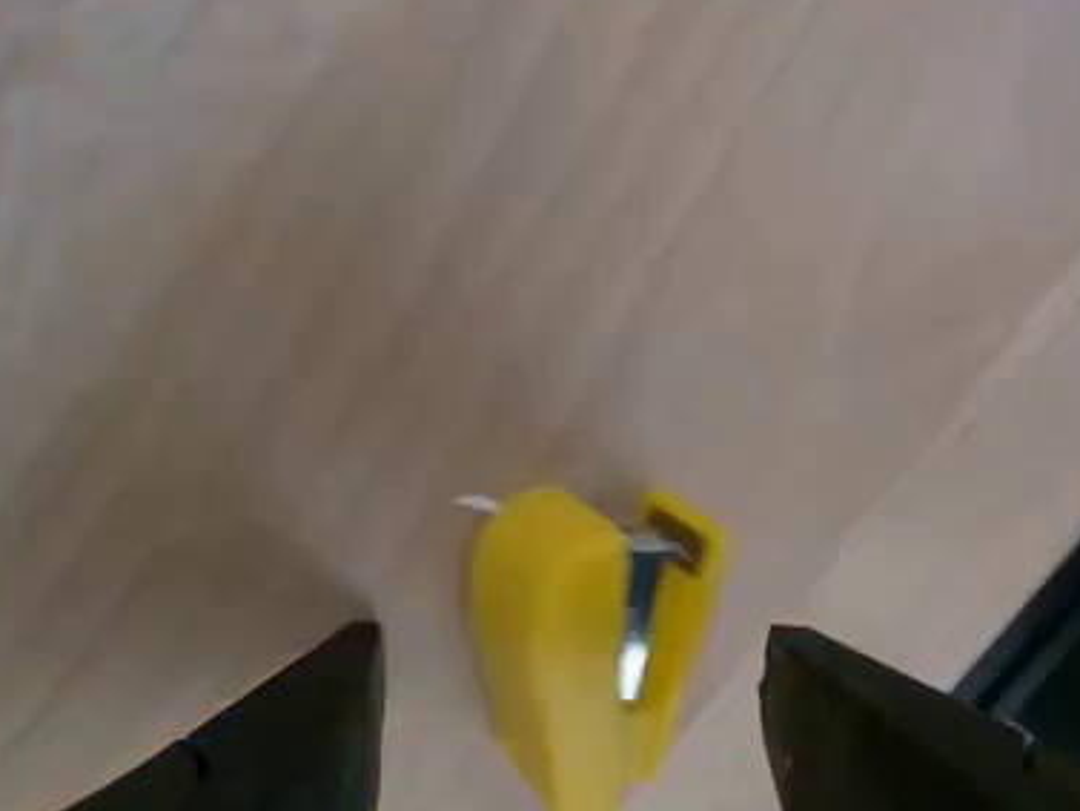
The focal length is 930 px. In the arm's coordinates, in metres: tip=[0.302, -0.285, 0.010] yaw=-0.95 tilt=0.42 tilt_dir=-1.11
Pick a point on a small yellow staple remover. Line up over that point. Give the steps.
Small yellow staple remover: at (580, 654)
Where the gripper would land: (565, 653)
Offset right in the image ≈ -0.002 m
Offset up in the image ≈ 0.004 m
Image right, in the arm's axes = (cos(yaw), sin(yaw)) = (cos(-0.95), sin(-0.95)) = (0.582, -0.813)
Image up, in the arm's axes = (-sin(yaw), cos(yaw)) = (0.813, 0.582)
Move = offset right · image right + offset up · image up = -0.002 · (0.582, -0.813) + 0.004 · (0.813, 0.582) = (0.002, 0.004) m
New position = tip + move = (0.302, -0.285) + (0.002, 0.004) = (0.304, -0.281) m
Distance to move = √(0.002² + 0.004²) = 0.004 m
Lined up to begin with (within 0.02 m)? 0.004 < 0.02, so yes
